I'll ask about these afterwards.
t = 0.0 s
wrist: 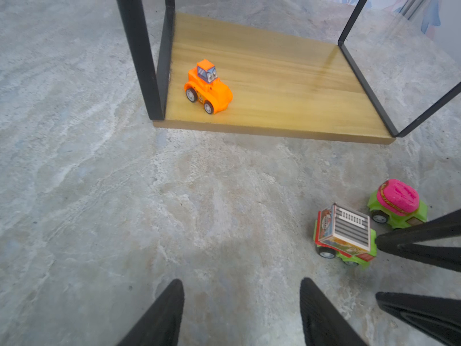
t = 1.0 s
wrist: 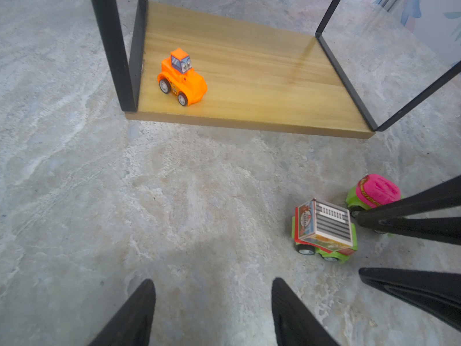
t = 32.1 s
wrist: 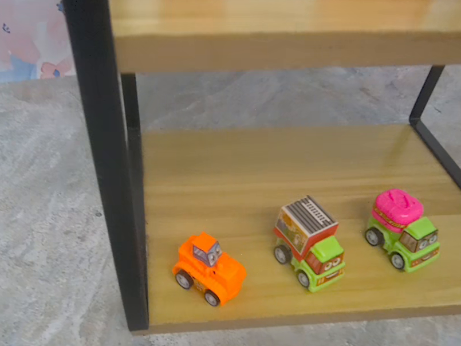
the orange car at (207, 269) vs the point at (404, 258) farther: point at (404, 258)
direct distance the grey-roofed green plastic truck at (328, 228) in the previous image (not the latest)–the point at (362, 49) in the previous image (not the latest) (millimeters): 416
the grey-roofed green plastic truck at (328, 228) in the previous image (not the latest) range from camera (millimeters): 139
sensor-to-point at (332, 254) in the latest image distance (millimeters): 250
